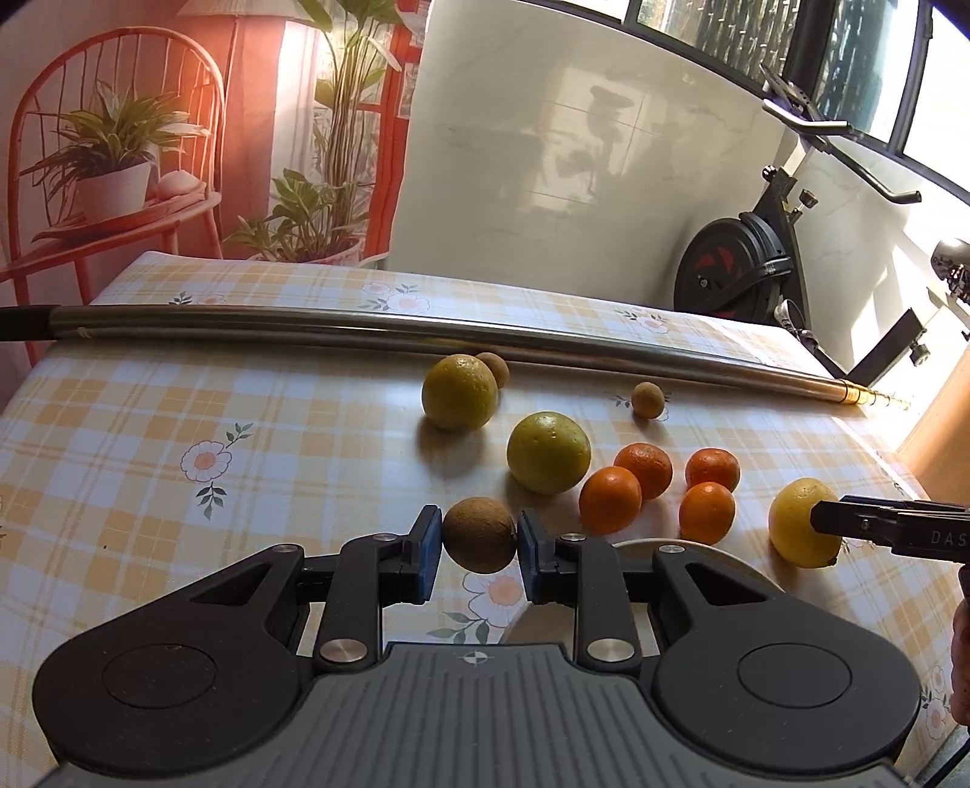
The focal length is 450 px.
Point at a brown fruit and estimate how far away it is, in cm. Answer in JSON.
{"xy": [479, 535], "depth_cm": 13.2}
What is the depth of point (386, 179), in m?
0.992
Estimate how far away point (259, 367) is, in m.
0.290
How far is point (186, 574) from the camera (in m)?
0.171
